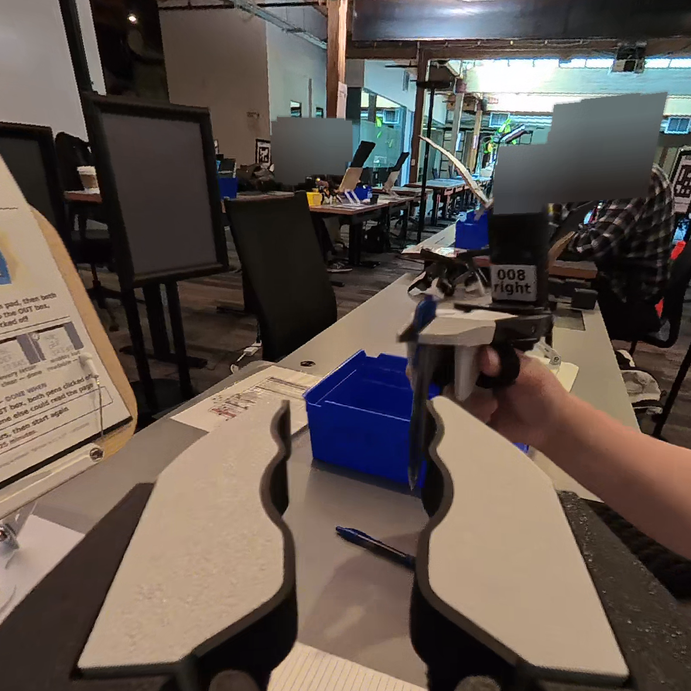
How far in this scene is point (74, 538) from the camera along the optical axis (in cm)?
48.6

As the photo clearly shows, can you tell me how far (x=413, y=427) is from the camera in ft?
1.045

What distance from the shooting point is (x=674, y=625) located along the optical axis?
6.0 centimetres

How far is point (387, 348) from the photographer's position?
1187mm

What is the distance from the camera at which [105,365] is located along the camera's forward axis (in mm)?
455

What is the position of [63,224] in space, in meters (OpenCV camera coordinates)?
(-0.590, -0.235, 1.083)

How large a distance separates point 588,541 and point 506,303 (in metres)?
0.352

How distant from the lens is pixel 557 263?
200.3 centimetres

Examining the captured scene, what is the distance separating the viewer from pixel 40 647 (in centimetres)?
5.8

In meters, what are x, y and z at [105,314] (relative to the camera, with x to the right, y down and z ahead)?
(-1.741, -0.167, 3.615)

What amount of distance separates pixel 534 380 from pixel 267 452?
30.4 centimetres

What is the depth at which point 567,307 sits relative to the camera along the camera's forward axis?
172.0cm

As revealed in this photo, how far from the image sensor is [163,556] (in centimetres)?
7.3

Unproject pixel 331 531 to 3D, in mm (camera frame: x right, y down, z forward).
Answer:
(-15, 219, 515)
